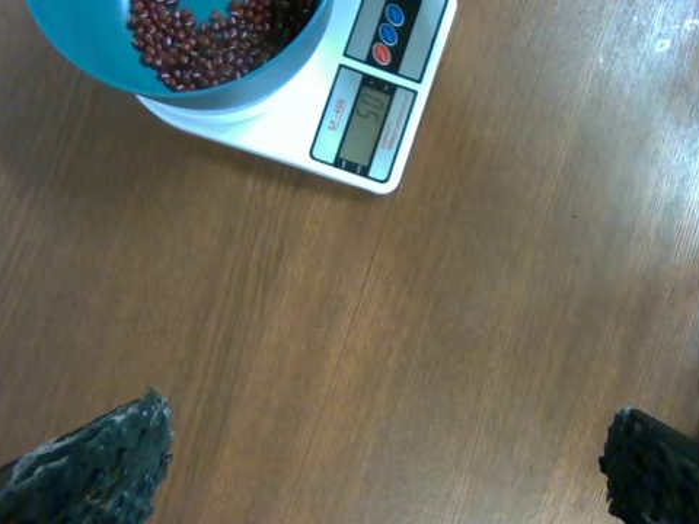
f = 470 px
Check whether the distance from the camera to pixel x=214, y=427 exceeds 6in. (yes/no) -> Yes.
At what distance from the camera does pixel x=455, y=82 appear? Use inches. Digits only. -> 13.2
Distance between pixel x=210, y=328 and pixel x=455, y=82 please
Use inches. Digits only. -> 9.7
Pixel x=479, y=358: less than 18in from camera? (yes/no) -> Yes.
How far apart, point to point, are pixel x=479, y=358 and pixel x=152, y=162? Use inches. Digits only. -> 10.7
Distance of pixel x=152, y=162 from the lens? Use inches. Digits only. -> 14.0
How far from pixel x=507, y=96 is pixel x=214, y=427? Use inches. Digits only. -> 12.2
